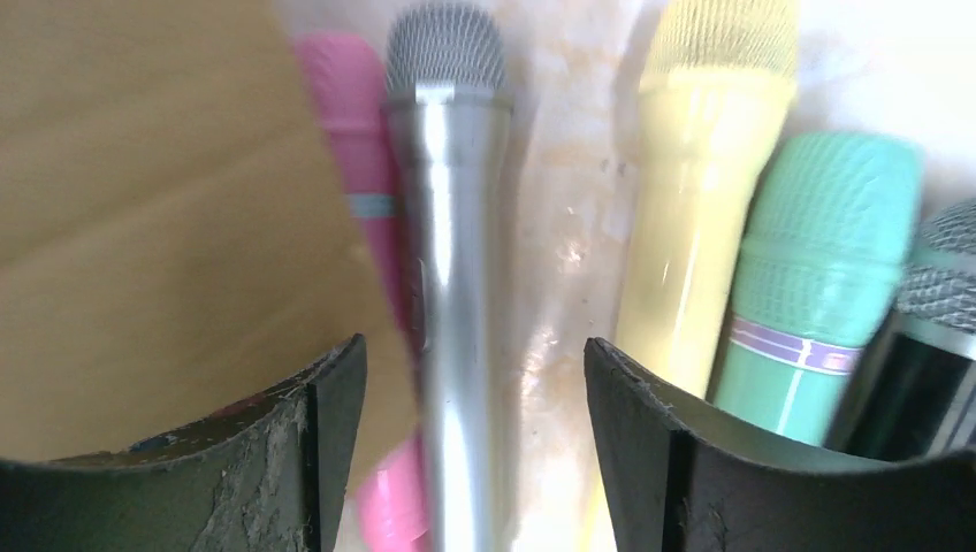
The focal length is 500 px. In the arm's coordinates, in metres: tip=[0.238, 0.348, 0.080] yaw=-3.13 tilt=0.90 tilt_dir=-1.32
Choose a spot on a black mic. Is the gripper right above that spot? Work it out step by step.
Black mic: at (916, 422)
Where the gripper would land: (517, 329)
Error right in the picture ≈ 0.124 m
Error up in the picture ≈ -0.019 m
Picture right, in the arm's axes = (cos(yaw), sin(yaw)) = (cos(-3.13), sin(-3.13)) = (-1.000, -0.012)
Picture up, in the arm's axes = (-sin(yaw), cos(yaw)) = (0.012, -1.000)
Move = error right × picture right + error up × picture up = 0.124 × (-1.000, -0.012) + (-0.019) × (0.012, -1.000) = (-0.124, 0.018) m
Target = tip + move = (0.238, 0.348) + (-0.124, 0.018) = (0.114, 0.366) m
Distance to move = √((-0.124)² + 0.018²) = 0.125 m
Lined up (within 0.02 m)? 0.125 ≥ 0.02, so no
